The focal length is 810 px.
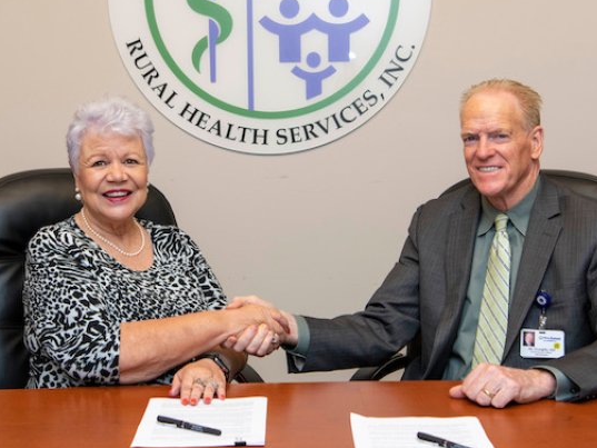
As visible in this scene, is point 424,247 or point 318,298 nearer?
point 424,247

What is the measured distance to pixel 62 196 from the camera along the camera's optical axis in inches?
103

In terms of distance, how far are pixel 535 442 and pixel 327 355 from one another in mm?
893

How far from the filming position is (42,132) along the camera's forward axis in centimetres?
342

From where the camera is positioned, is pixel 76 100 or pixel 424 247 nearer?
pixel 424 247

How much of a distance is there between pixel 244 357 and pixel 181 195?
3.78 ft

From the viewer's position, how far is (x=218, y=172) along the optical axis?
3.40 m

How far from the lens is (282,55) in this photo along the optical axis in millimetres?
3325

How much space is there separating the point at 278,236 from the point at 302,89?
63 centimetres

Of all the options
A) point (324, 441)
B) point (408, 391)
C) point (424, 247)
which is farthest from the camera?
point (424, 247)

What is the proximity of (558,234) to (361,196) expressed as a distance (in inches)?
46.2

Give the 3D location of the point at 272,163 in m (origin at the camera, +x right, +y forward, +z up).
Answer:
(-0.11, 3.39, 0.25)

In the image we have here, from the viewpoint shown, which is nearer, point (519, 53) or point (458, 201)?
point (458, 201)

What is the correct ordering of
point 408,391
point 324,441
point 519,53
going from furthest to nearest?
point 519,53
point 408,391
point 324,441

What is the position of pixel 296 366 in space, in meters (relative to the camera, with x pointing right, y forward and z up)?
(-0.01, 2.46, -0.43)

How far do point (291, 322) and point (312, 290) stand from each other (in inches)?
41.8

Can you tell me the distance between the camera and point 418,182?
3.39m

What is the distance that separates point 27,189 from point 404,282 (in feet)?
4.10

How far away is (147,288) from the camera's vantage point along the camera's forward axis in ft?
7.84

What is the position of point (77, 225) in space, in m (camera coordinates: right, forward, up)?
(-0.67, 2.46, 0.00)

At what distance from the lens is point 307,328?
2435mm

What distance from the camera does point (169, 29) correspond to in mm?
3326

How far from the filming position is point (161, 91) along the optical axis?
132 inches
